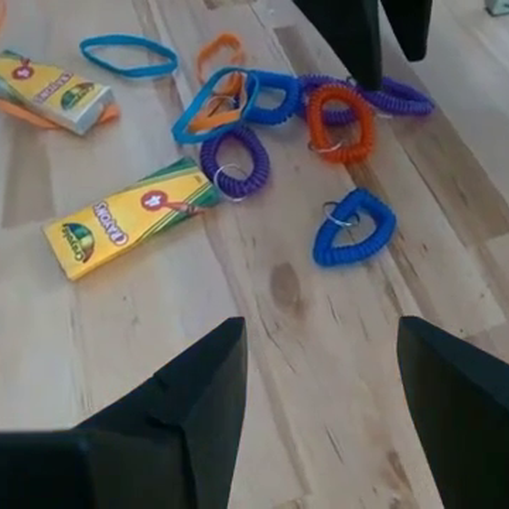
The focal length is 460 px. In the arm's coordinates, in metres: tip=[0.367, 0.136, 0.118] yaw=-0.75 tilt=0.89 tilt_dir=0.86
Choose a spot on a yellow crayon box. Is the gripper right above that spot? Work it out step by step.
Yellow crayon box: pixel (91, 235)
Spot straight below the gripper: (321, 427)
Gap right in the image ≈ -0.127 m
Gap up in the image ≈ 0.099 m
Image right, in the arm's axes = (cos(yaw), sin(yaw)) = (cos(-0.75), sin(-0.75)) = (0.732, -0.682)
Image up, in the arm's axes = (-sin(yaw), cos(yaw)) = (0.682, 0.732)
Move = gap right * image right + gap up * image up = -0.127 * (0.732, -0.682) + 0.099 * (0.682, 0.732) = (-0.025, 0.159) m
Target = tip + move = (0.367, 0.136) + (-0.025, 0.159) = (0.342, 0.295) m
Distance to move = sqrt((-0.025)^2 + 0.159^2) = 0.161 m
Lined up (within 0.02 m)? 0.161 >= 0.02, so no
